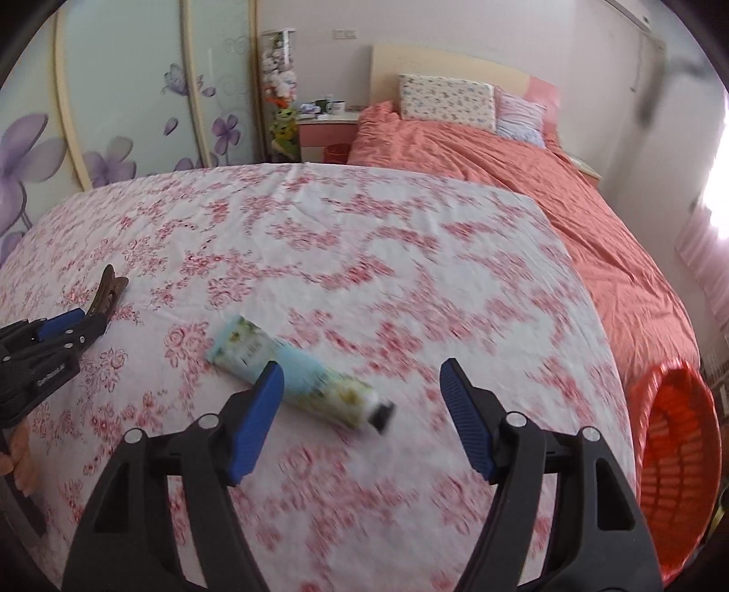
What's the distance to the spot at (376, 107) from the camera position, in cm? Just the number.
152.7

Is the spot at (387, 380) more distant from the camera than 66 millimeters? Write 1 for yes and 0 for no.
1

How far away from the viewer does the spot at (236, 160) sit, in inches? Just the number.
66.0

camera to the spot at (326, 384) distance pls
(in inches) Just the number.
5.2

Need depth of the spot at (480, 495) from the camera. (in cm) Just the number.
11.0

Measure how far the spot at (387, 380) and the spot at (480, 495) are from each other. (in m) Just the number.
0.086

